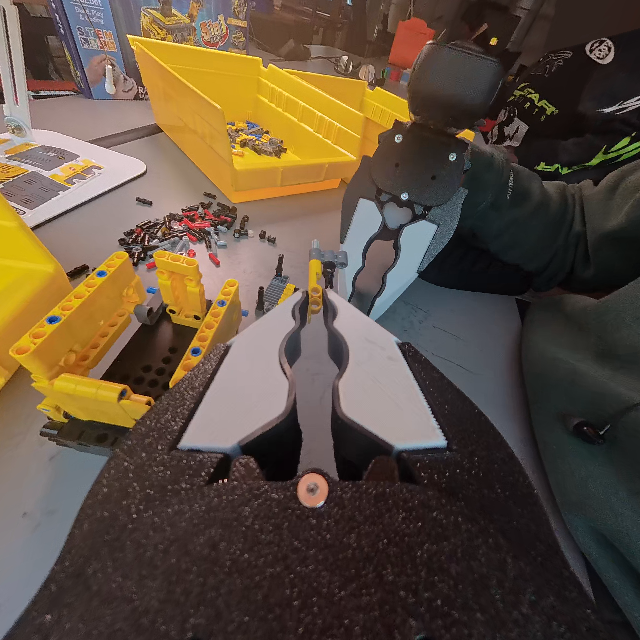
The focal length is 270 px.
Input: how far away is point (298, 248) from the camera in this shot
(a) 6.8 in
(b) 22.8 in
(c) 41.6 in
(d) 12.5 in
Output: d
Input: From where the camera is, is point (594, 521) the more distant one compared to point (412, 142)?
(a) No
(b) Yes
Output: a
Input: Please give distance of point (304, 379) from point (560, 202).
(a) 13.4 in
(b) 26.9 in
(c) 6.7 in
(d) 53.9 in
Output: a
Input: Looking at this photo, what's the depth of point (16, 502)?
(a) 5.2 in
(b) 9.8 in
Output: a
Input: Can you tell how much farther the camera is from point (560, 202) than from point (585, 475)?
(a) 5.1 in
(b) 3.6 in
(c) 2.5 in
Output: a
